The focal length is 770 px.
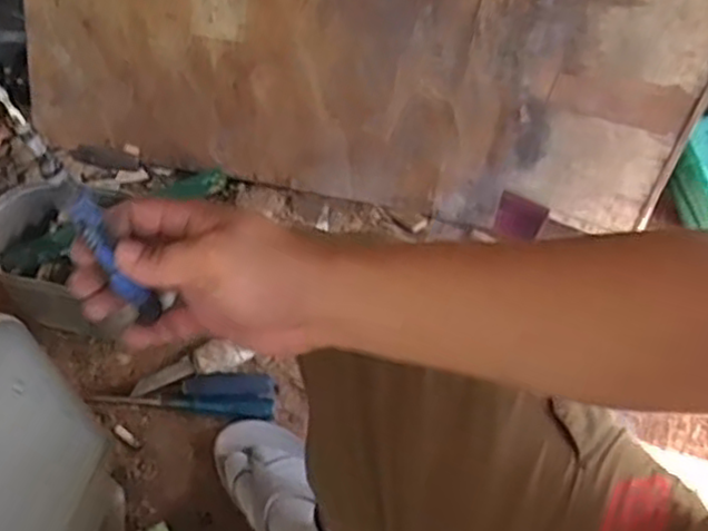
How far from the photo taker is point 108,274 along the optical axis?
389 mm

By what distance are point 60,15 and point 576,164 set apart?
0.75 m

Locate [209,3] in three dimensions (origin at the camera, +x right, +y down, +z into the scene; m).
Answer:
(-0.199, -0.363, 1.026)

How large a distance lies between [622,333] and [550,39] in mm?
689

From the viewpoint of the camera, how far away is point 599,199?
1.08m

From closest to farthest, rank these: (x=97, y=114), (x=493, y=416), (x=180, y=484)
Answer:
(x=493, y=416) → (x=180, y=484) → (x=97, y=114)

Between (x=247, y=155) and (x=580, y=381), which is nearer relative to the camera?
(x=580, y=381)

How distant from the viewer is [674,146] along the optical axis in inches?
39.83

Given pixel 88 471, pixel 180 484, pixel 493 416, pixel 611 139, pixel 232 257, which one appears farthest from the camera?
pixel 611 139

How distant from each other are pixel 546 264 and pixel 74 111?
3.130 ft

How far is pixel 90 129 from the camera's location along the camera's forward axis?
115.7 centimetres

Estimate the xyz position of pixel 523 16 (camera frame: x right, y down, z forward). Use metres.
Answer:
(0.202, -0.305, 0.965)

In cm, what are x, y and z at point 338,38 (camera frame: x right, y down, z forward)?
(-2.2, -30.8, 103.2)

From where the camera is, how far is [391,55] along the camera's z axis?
103.5 cm

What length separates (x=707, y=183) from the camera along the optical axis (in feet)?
3.69

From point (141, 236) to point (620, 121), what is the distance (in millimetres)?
776

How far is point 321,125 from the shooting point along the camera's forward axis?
109.4 centimetres

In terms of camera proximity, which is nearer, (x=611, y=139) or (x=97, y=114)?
(x=611, y=139)

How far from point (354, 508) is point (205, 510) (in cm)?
46.0

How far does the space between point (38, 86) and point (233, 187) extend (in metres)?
0.35

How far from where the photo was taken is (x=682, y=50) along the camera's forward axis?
0.95m

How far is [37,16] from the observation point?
106.3cm

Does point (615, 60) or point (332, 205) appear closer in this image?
point (615, 60)
